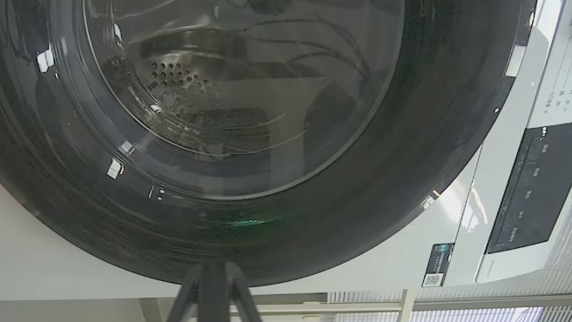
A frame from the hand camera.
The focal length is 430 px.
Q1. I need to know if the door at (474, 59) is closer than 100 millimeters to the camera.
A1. No.

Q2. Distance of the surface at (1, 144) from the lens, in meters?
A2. The depth is 0.343 meters.

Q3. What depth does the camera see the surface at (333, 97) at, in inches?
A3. Roughly 15.7 inches from the viewpoint.

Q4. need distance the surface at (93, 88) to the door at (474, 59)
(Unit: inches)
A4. They're about 13.1 inches apart.

